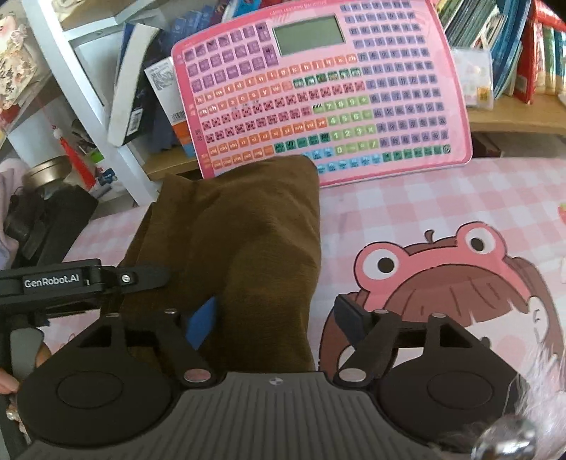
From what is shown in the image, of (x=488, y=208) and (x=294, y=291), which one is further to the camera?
(x=488, y=208)

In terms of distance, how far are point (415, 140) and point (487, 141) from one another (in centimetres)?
13.5

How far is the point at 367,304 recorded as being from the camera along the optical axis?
0.179 metres

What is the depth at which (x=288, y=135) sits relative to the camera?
26.2cm

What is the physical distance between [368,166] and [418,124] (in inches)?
2.93

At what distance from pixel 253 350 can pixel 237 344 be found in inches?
0.42

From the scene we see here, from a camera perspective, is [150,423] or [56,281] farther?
[56,281]

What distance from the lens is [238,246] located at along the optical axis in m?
0.170

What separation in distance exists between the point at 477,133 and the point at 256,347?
1.159 ft

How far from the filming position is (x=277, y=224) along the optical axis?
0.171 m

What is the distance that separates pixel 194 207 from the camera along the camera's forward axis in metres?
0.219

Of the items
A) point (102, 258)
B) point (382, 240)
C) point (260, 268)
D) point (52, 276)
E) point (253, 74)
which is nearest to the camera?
point (52, 276)

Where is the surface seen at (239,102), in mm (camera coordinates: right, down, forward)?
(-37, -144, 257)

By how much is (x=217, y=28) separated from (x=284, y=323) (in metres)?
0.302

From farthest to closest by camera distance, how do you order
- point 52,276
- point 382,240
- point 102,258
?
point 102,258
point 382,240
point 52,276

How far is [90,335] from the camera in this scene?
0.066 meters

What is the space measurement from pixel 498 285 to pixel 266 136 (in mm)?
260

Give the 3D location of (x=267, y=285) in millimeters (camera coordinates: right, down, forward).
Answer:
(-3, 27, 145)

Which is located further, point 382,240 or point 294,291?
point 382,240

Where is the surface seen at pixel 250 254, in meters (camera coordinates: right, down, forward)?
(-0.014, 0.012, 0.161)

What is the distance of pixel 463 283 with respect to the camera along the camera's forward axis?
15.9cm

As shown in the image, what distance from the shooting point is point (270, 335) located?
5.05 inches

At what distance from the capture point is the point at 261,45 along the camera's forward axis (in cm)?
22.8
